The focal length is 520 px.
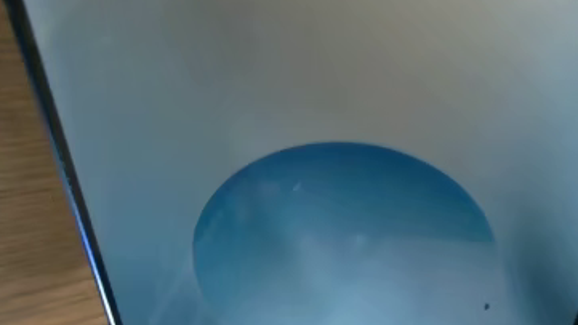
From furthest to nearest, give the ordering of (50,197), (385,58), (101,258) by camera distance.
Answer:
(50,197) → (101,258) → (385,58)

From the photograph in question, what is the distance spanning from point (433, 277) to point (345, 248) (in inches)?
0.54

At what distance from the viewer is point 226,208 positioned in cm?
7.4

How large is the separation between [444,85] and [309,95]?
0.02 m

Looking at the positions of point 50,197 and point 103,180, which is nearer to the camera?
point 103,180

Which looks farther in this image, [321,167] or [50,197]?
[50,197]

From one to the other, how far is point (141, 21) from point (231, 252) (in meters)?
0.03

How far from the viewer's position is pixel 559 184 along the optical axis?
2.47 inches

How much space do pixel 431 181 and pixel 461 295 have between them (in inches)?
0.80

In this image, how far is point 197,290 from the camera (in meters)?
0.08

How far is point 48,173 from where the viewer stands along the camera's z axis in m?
0.13

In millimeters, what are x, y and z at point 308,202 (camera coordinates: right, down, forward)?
(3, 6, 72)

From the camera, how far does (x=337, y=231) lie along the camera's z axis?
0.07 metres

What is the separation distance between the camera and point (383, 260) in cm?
7.4

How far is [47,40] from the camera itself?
6.6 centimetres

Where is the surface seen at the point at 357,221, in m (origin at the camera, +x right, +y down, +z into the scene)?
(0.010, 0.008, 0.072)

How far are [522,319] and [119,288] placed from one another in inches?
2.42

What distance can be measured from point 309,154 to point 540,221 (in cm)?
3.2

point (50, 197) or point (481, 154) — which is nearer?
point (481, 154)

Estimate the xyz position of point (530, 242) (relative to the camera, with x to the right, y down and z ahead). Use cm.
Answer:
(3.3, 1.1, 6.8)

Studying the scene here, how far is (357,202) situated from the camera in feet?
0.23

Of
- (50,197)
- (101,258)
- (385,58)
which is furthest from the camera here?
(50,197)

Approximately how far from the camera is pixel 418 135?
0.209 feet
